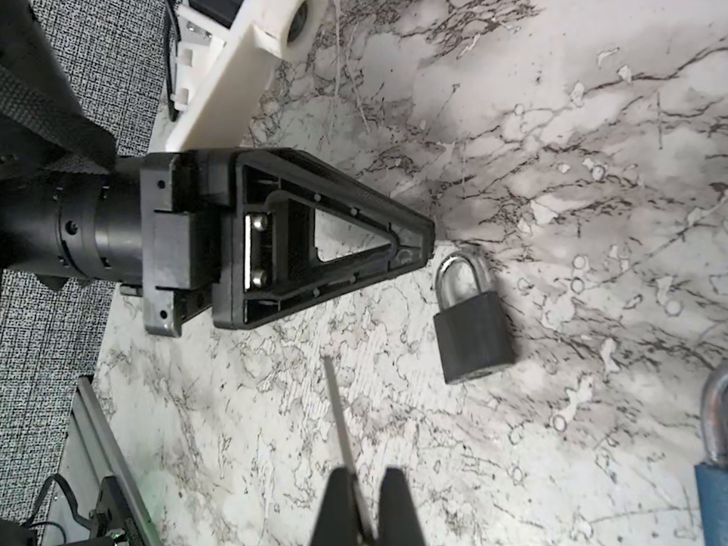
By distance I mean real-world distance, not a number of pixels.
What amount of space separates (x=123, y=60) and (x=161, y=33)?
64 mm

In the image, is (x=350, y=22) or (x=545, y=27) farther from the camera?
(x=350, y=22)

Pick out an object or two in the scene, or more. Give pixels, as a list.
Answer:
- key (337, 402)

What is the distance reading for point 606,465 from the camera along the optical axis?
0.177 m

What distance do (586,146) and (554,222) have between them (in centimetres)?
3.0

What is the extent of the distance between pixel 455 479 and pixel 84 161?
0.639 feet

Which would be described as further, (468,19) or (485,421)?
(468,19)

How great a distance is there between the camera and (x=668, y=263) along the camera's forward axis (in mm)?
165

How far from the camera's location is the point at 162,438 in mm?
470

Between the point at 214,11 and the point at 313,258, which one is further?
the point at 313,258

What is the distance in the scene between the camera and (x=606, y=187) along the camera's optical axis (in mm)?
183

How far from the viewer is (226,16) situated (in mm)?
192

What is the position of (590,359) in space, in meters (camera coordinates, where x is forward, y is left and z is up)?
(0.183, -0.081, -0.028)

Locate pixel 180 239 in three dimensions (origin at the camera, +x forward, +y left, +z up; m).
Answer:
(0.182, 0.065, 0.012)

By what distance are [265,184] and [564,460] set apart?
14.7cm

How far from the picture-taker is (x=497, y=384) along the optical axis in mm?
212

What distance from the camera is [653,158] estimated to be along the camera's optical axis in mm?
171

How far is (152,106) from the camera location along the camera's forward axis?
69.8 centimetres
